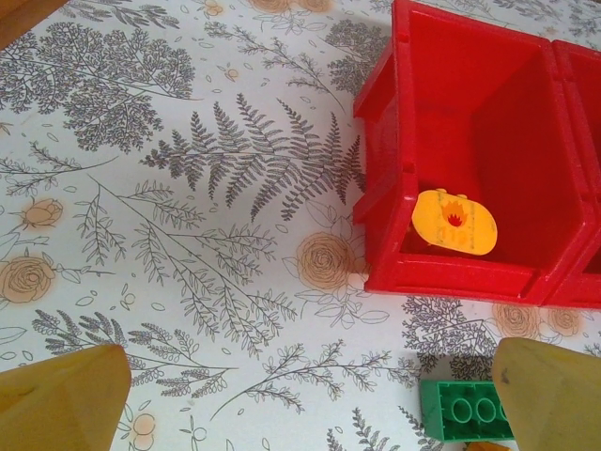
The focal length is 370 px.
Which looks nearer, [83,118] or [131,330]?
[131,330]

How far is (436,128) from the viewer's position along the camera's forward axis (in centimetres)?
30.3

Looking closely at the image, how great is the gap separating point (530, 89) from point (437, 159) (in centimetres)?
7.7

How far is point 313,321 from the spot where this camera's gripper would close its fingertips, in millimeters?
139

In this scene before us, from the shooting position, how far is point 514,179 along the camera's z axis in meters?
0.258

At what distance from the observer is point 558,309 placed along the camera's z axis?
0.274 m

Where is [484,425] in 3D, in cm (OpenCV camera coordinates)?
(10.7, 11.8, 21.4)

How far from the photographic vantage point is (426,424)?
219 mm

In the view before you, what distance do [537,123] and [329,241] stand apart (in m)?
0.161

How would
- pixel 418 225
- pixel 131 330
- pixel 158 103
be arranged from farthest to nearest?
1. pixel 158 103
2. pixel 418 225
3. pixel 131 330

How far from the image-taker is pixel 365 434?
0.705 feet

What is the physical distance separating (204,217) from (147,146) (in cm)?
6.4

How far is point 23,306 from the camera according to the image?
19.8 cm

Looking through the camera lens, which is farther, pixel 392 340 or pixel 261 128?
pixel 261 128

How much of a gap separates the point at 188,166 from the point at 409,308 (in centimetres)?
17.8

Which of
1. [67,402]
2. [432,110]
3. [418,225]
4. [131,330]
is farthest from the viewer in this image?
[432,110]

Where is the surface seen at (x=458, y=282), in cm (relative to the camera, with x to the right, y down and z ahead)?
(9.4, 3.4, 22.1)

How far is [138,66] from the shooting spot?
0.869ft

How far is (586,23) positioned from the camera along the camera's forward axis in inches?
16.20

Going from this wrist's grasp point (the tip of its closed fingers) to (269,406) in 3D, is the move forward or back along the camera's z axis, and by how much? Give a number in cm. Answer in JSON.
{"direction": "forward", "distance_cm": 11.5}

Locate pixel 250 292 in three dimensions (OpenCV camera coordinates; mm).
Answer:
(-33, 41, 228)

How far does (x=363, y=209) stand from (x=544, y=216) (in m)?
0.114

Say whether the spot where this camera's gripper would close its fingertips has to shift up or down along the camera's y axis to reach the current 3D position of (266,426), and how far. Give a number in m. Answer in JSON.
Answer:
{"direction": "down", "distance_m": 0.078}

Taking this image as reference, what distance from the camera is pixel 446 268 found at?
0.215m

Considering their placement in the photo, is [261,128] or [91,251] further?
[261,128]

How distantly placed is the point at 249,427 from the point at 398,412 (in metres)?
0.091

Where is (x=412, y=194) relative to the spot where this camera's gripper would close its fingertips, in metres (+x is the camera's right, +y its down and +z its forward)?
(0.053, -0.050, 0.090)
